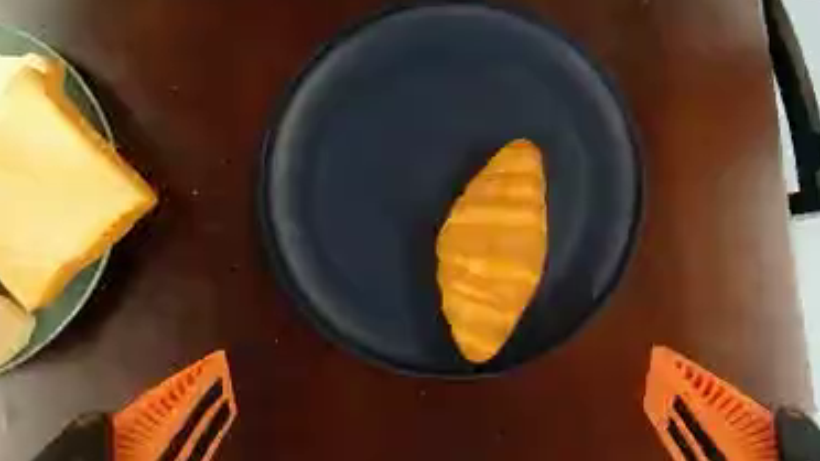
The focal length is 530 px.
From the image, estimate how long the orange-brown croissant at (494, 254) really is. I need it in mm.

129 mm

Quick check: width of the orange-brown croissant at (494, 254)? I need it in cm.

6.9 cm

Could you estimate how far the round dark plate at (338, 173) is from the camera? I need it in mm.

366 mm

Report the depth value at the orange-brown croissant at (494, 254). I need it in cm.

32.0 cm

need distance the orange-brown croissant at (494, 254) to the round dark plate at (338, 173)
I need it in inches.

5.0 in

